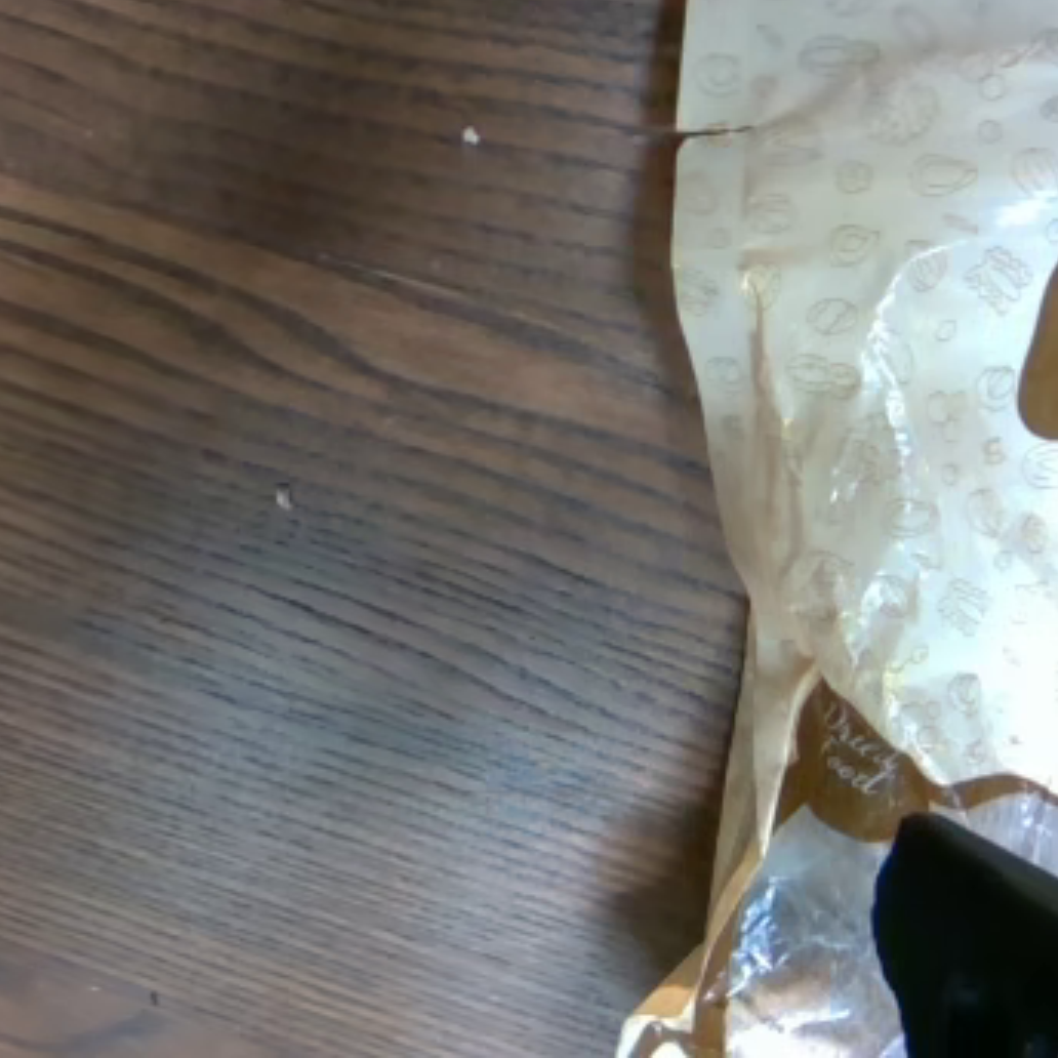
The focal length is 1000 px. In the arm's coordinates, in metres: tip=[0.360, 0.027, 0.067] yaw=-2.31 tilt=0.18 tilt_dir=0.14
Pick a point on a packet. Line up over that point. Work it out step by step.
Packet: at (1025, 164)
Where the gripper would land: (445, 560)
Error right in the picture: about 0.066 m
Error up in the picture: about 0.063 m
Picture right, in the arm's axes = (cos(yaw), sin(yaw)) = (cos(-2.31), sin(-2.31)) = (-0.674, -0.739)
Picture up, in the arm's axes = (-sin(yaw), cos(yaw)) = (0.739, -0.674)
Move = error right * picture right + error up * picture up = 0.066 * (-0.674, -0.739) + 0.063 * (0.739, -0.674) = (0.002, -0.091) m
New position = tip + move = (0.360, 0.027) + (0.002, -0.091) = (0.362, -0.064) m
Length of the move = sqrt(0.002^2 + (-0.091)^2) = 0.091 m
Lined up before moving (within 0.02 m)? 0.091 >= 0.02, so no
